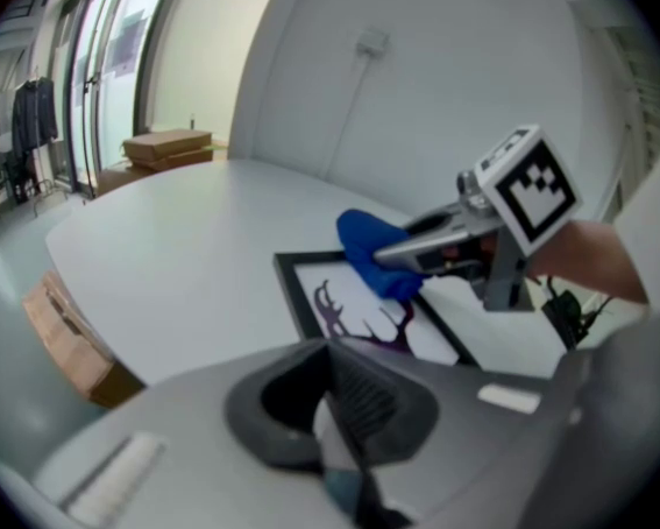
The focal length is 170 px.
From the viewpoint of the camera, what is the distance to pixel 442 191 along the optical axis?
54.7 cm

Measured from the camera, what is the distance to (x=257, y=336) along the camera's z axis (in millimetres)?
119

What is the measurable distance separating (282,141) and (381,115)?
33.3cm

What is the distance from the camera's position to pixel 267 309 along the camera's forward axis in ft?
0.453

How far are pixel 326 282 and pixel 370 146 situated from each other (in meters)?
0.528

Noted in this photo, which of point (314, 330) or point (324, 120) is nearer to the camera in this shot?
point (314, 330)

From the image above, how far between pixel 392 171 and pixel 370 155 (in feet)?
0.307

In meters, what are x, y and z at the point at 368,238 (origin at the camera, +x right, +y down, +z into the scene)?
(0.042, -0.029, 0.190)

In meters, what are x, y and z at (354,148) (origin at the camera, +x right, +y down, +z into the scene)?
(0.082, -0.376, 0.501)

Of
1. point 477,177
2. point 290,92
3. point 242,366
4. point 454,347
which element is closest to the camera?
point 242,366

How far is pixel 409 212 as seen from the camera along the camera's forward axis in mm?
608

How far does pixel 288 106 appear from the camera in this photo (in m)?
0.426

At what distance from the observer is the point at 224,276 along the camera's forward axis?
5.77 inches

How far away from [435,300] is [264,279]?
213 mm

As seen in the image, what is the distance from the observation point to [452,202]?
1.850 feet

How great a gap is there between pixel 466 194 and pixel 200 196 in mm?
362

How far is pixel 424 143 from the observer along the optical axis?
1.525 ft

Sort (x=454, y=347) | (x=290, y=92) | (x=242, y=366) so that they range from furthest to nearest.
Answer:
(x=290, y=92)
(x=454, y=347)
(x=242, y=366)

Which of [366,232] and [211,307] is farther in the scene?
[366,232]

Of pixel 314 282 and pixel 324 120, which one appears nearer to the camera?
pixel 314 282

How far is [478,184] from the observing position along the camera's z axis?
4.59 inches

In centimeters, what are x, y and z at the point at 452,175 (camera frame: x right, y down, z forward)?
(43.8, -30.9, 50.9)

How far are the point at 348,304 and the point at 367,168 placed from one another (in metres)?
0.530
